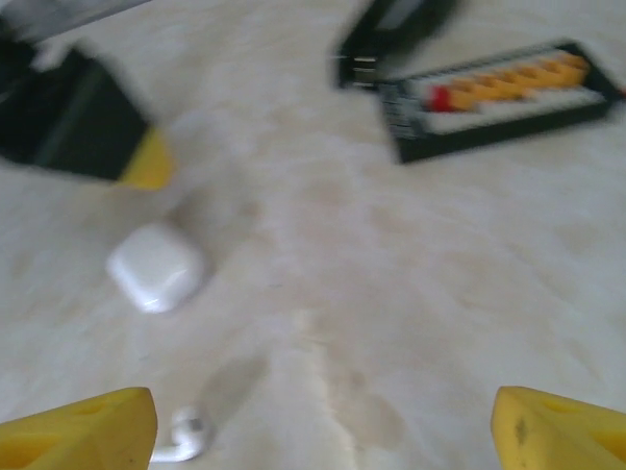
Q: If this image were projected onto a see-through screen, is the earbud near (191, 426) on the left or right for viewers behind the screen?
Options: right | left
A: right
Q: Starting from the centre of the picture, which direction leads toward the earbud near (191, 426), left or right?
Options: left | right
A: left
